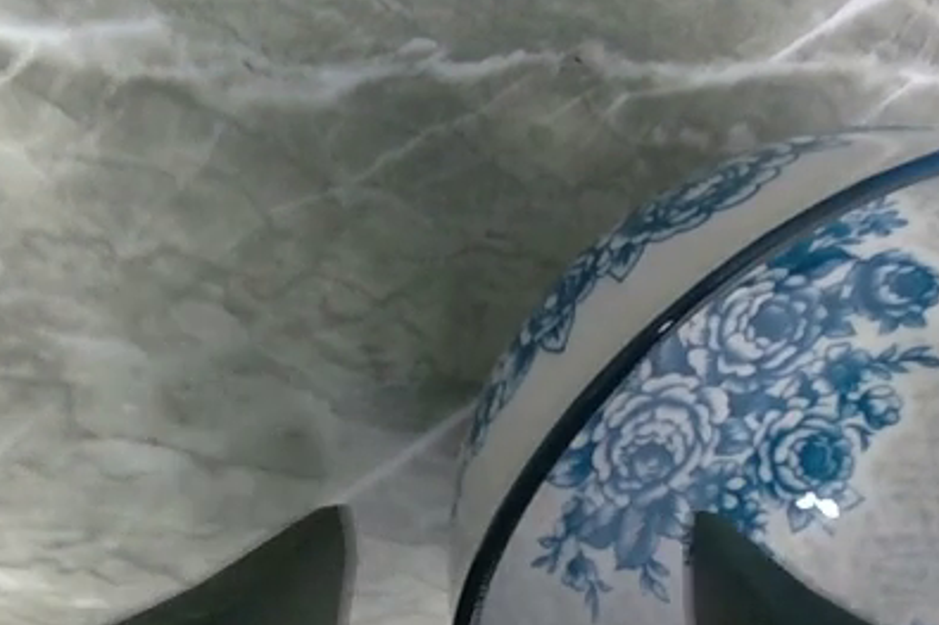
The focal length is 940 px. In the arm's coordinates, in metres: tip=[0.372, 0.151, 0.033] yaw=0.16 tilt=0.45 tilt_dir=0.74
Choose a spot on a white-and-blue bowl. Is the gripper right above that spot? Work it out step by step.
White-and-blue bowl: pixel (921, 352)
Going straight down, the gripper lands at: (506, 518)
Error right in the image ≈ 0.076 m
Error up in the image ≈ 0.015 m
Image right, in the arm's axes = (cos(yaw), sin(yaw)) = (cos(0.16), sin(0.16)) = (0.987, 0.159)
Image up, in the arm's axes = (-sin(yaw), cos(yaw)) = (-0.159, 0.987)
Move = error right × image right + error up × image up = 0.076 × (0.987, 0.159) + 0.015 × (-0.159, 0.987) = (0.073, 0.027) m
Goal = tip + move = (0.372, 0.151) + (0.073, 0.027) = (0.445, 0.178) m
Distance to move = √(0.073² + 0.027²) = 0.078 m
Lined up (within 0.02 m)? 0.078 ≥ 0.02, so no
